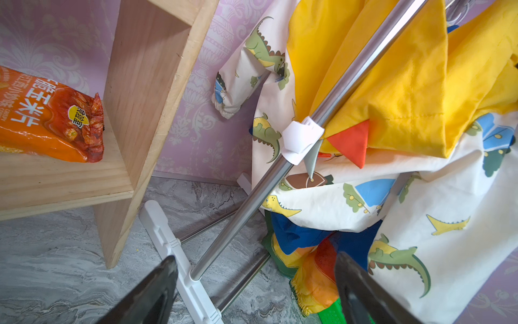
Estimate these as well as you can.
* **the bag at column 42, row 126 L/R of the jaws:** left
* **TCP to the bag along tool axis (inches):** 4.7
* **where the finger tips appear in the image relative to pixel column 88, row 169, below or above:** below
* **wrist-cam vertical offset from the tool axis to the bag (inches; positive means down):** -1.2
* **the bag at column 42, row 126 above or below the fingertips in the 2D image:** above
